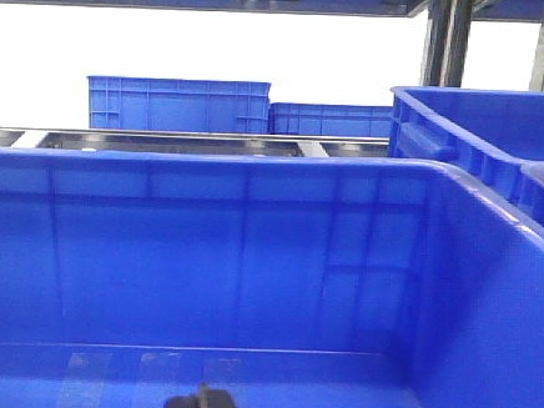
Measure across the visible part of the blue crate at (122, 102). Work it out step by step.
Actual span: about 43.2 cm
Edges: (90, 102), (269, 108)
Span in pixels = sqrt((269 - 90)^2 + (108 - 102)^2) = 179 px
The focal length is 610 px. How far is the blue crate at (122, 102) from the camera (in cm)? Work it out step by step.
Depth = focal length * actual span / span in pixels = 610 * 43.2 / 179 = 147.2 cm
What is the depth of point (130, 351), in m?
0.49
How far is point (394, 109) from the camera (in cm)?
70.6
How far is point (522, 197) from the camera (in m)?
0.43
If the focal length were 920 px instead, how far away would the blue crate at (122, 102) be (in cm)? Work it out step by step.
Depth = focal length * actual span / span in pixels = 920 * 43.2 / 179 = 222.0 cm
